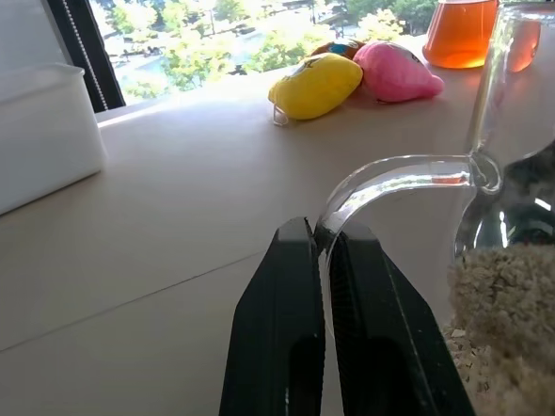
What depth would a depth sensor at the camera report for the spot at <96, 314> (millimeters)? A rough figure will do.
208mm.
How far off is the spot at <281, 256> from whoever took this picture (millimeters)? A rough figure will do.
76mm.
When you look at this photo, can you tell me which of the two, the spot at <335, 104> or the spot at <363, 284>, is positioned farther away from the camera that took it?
The spot at <335, 104>.
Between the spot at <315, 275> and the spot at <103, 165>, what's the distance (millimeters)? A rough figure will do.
338mm.
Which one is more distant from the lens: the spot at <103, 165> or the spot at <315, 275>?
The spot at <103, 165>.
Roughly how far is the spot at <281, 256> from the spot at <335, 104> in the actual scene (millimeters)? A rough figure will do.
349mm.
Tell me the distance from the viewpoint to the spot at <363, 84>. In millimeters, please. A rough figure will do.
410mm.
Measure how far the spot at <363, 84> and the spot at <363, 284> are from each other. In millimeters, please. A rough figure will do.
383mm.
